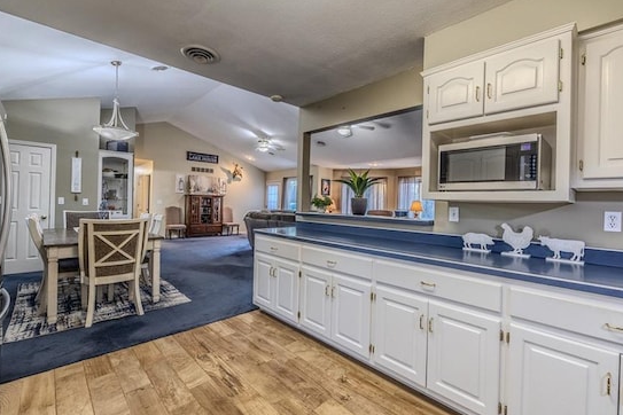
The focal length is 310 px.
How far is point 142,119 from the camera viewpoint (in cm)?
838

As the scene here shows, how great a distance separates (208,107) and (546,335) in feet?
25.9

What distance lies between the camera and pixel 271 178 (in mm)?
11916

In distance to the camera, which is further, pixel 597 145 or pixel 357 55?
pixel 357 55

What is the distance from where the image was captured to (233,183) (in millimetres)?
11053

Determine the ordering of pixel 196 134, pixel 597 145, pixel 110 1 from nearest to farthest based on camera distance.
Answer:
pixel 597 145 < pixel 110 1 < pixel 196 134

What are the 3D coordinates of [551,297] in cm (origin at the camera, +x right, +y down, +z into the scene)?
(105, 39, 133)

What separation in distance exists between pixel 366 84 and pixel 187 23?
1.66 m

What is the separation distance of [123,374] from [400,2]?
2.98 meters

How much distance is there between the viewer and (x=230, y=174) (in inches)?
429

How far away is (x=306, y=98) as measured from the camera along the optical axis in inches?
138

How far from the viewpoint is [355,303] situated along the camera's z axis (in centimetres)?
218

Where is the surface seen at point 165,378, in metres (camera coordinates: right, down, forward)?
(-0.95, 1.12, 2.10)

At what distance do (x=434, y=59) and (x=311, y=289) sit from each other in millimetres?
1947

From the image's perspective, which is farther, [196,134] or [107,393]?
[196,134]

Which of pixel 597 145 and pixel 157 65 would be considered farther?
pixel 157 65

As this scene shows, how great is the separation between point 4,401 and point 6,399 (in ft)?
0.08

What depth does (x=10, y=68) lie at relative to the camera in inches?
145

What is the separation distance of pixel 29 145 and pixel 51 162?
1.23 feet

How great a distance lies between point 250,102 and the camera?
6.72 metres

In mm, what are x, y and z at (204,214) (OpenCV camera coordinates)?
(-3272, 221, 9713)

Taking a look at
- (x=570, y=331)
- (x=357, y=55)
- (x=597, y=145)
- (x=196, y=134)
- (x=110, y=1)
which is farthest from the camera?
(x=196, y=134)

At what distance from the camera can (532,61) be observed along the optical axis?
5.35 feet
